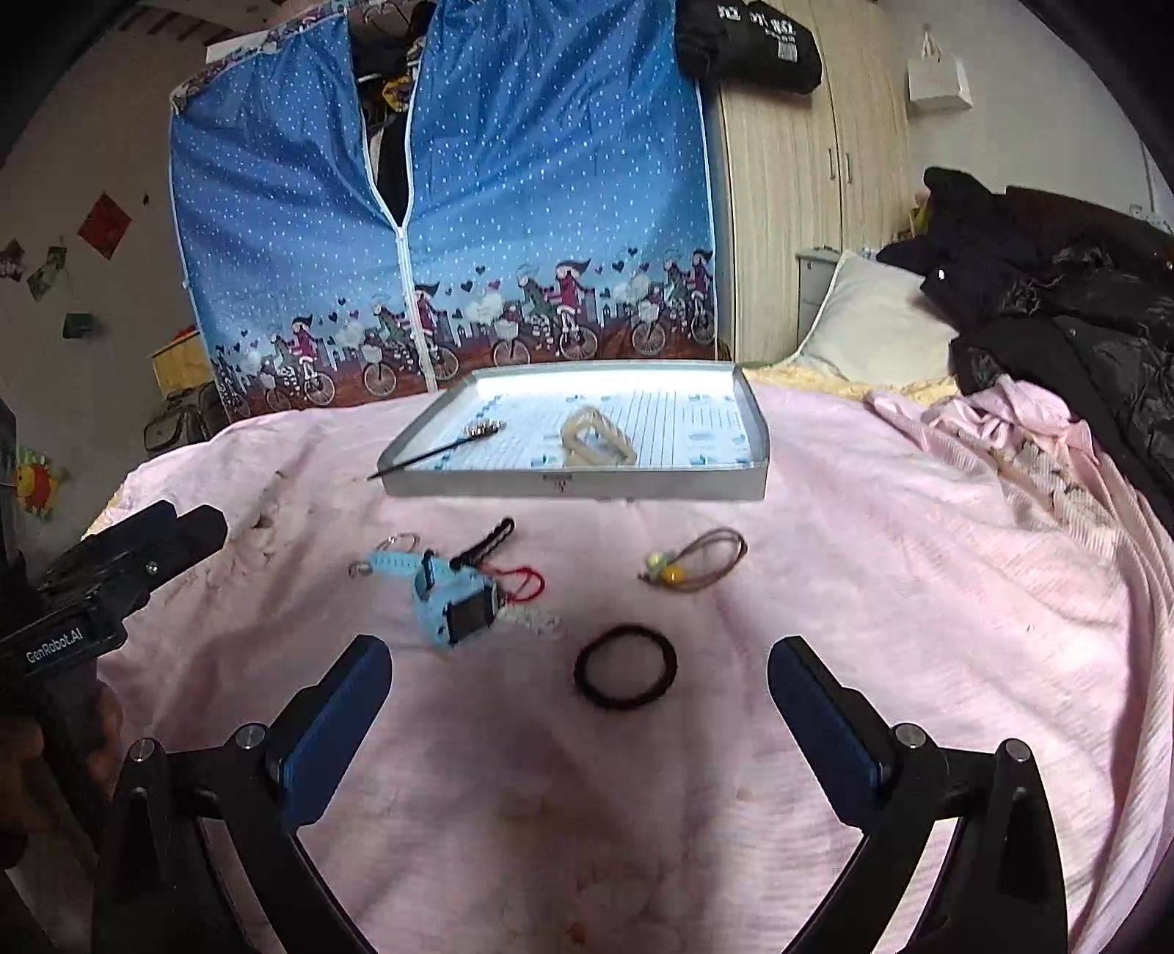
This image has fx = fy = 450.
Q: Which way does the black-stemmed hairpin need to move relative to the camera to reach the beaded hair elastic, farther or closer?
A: closer
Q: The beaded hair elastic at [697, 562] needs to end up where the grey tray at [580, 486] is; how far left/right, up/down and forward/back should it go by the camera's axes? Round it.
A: left by 3 in, up by 2 in and forward by 3 in
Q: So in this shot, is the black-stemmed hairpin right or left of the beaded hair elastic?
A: left
